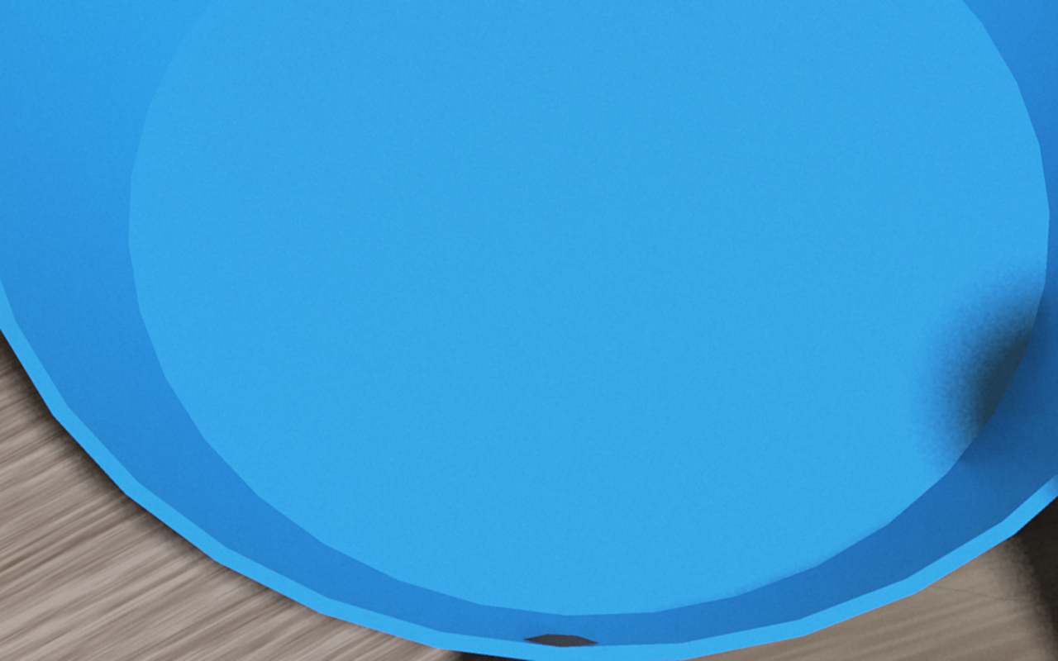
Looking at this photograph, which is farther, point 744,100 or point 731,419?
point 744,100

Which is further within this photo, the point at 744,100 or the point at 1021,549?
the point at 744,100

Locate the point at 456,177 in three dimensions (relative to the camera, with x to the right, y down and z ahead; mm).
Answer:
(-15, -31, 568)

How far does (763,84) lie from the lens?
579 millimetres

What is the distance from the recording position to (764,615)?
48.7 centimetres

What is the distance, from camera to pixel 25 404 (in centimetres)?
54.9

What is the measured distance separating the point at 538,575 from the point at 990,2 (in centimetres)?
16.0

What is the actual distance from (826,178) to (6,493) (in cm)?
17.5

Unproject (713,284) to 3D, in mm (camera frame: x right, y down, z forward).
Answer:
(37, -9, 555)

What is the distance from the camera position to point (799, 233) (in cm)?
56.1

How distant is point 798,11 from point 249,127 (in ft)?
0.386

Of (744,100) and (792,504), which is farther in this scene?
(744,100)

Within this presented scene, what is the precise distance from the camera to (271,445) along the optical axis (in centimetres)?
53.8

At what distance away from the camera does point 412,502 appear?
53.2 centimetres

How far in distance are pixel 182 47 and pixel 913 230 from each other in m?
0.157

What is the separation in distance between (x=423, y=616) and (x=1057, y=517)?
12.9 cm

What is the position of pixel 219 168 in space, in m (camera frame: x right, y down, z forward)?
(-0.063, -0.033, 0.570)

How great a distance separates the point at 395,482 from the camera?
53.4 cm

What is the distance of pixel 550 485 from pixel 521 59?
99 millimetres

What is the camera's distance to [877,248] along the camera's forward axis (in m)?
0.559

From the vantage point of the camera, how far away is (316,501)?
0.532 m
